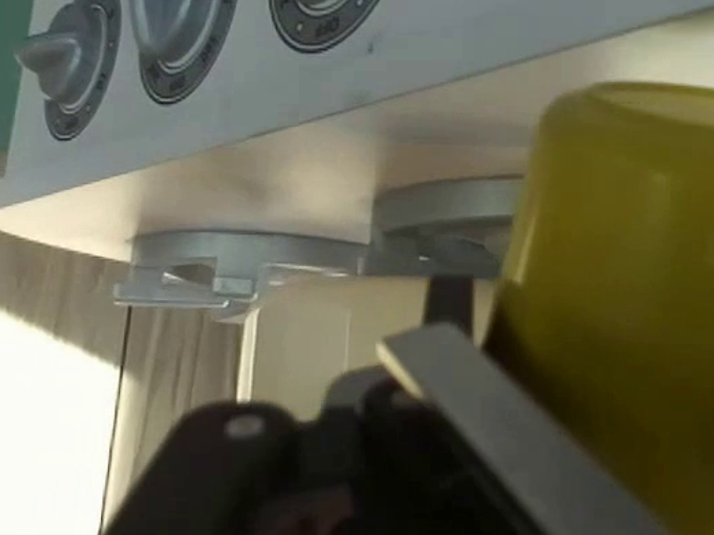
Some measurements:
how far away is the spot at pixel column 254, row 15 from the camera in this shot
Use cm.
around 26.8cm
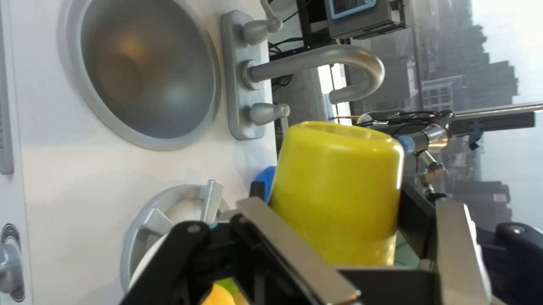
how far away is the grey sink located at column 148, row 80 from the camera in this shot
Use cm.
around 29.7cm
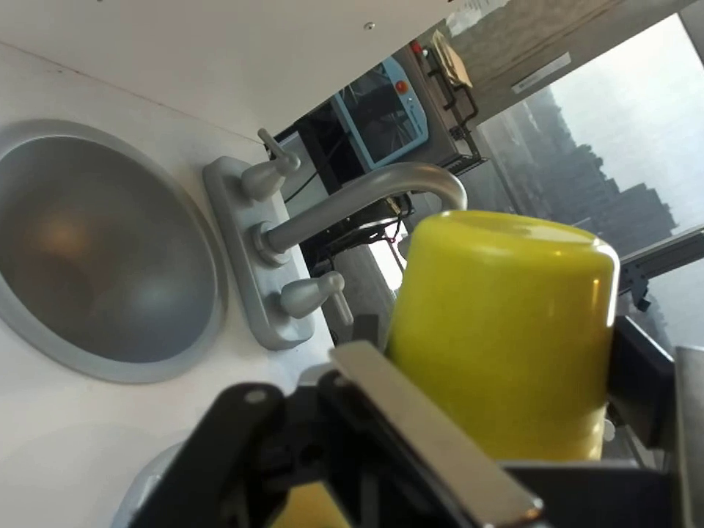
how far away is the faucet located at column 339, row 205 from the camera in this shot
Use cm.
around 38.6cm
